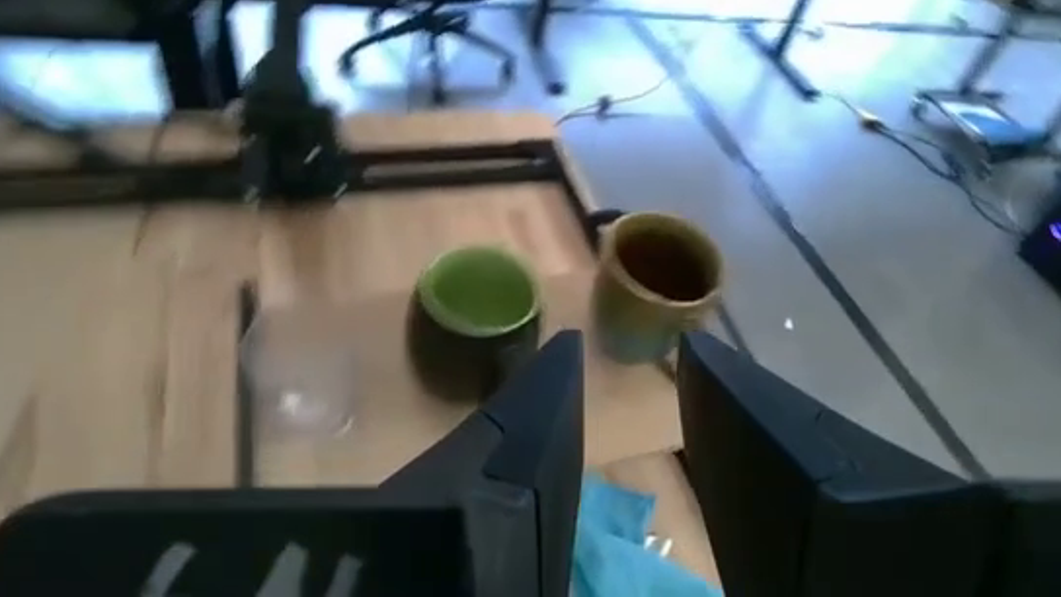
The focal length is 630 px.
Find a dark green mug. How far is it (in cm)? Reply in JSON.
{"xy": [451, 317], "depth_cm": 46.6}
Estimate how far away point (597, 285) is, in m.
0.53
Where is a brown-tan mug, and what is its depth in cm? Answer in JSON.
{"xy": [658, 274], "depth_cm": 55.6}
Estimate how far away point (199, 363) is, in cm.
63.8
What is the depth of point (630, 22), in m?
3.52
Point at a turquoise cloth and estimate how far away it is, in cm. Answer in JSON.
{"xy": [619, 568], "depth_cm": 55.8}
